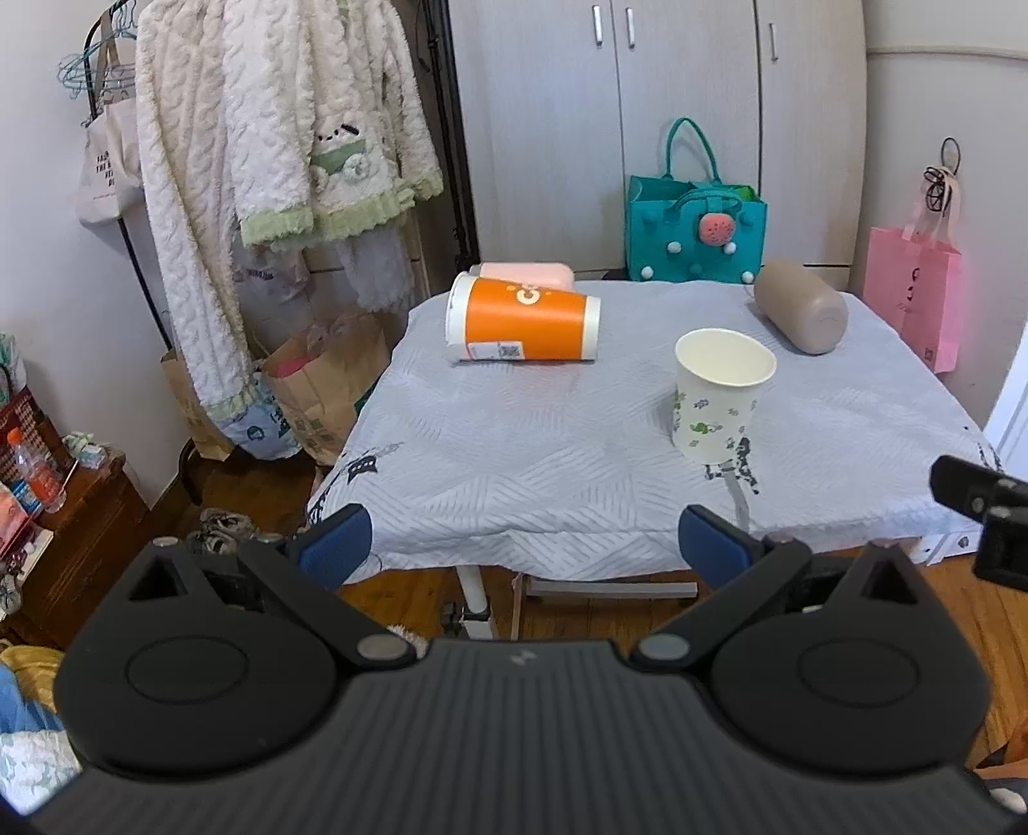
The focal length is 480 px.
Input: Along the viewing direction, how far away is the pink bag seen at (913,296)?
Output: About 76.4 centimeters
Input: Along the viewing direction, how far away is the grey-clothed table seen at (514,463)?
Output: About 34.6 centimeters
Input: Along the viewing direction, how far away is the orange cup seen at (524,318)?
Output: About 42.3 centimeters
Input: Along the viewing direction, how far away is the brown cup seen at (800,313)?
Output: About 41.4 centimeters
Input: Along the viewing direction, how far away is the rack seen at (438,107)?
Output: About 102.7 centimeters
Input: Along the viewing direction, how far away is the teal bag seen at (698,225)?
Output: About 86.3 centimeters
